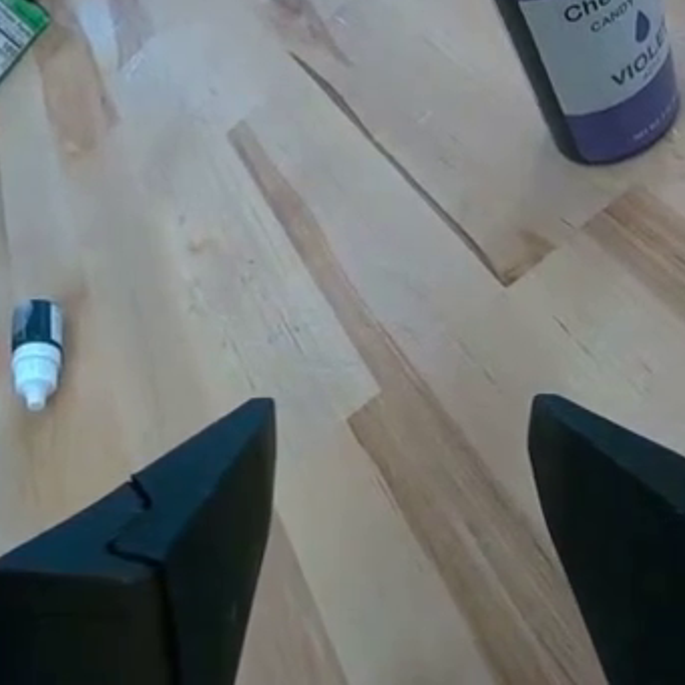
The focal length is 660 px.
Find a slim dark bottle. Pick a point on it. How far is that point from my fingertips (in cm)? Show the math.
Where the fingertips would meet: pixel (418, 431), depth ~ 10.9 cm
Slim dark bottle: pixel (581, 9), depth ~ 13.7 cm
Ahead = object depth - fingertip depth = 13.7 - 10.9 = 2.8 cm
Right of the fingertips ~ 3.7 cm
Down from the fingertips ~ -8.4 cm
Distance = sqrt(ahead**2 + right**2 + down**2) = sqrt(2.8**2 + 3.7**2 + (-8.4)**2) = 9.6 cm
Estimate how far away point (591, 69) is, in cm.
15.0
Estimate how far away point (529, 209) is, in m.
0.18
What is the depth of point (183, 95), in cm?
31.9
